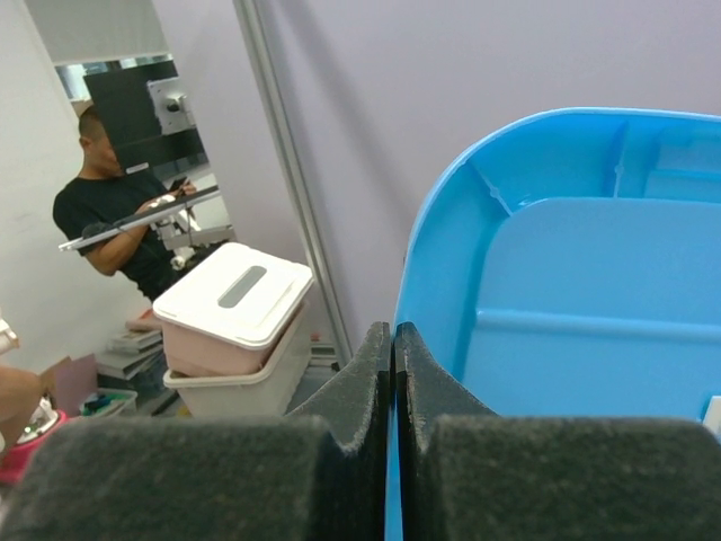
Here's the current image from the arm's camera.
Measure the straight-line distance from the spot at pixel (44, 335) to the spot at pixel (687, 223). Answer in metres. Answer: 3.059m.
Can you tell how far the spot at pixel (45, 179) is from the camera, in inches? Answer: 99.4in.
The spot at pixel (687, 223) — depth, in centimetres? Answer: 17.4cm.
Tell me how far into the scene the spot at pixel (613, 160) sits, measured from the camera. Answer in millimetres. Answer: 165mm.
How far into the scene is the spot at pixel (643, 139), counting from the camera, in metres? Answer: 0.161m.
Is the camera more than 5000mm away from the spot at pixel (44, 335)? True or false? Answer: False.
